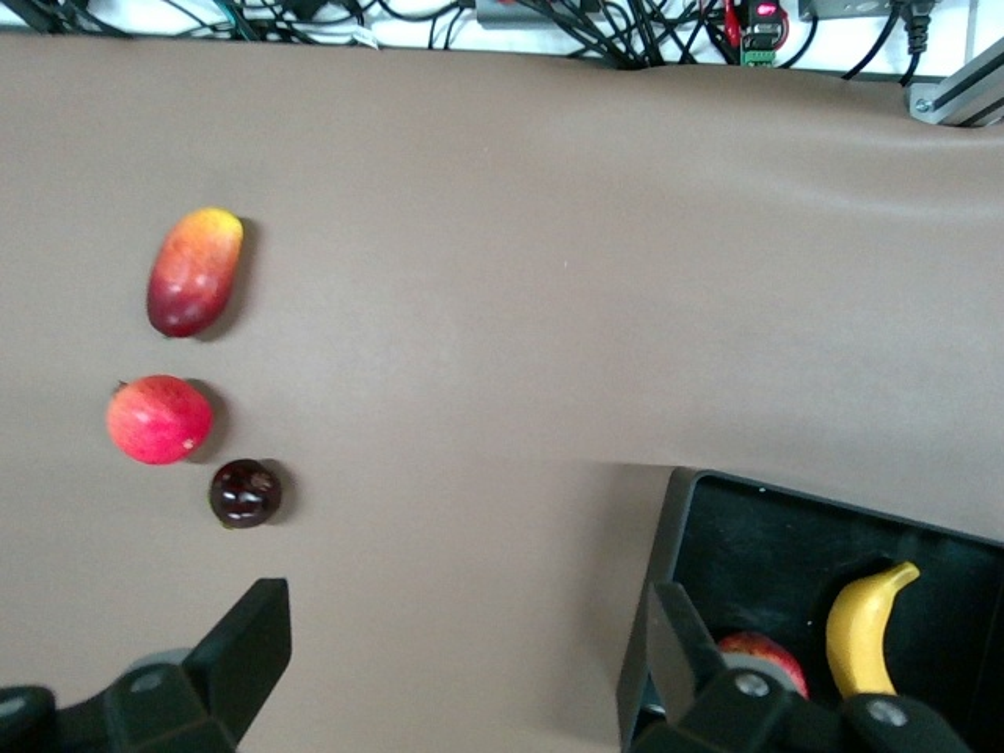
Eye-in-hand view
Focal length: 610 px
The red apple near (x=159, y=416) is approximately 7.6 cm in width.
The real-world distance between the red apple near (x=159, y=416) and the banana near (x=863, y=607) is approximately 60.8 cm.
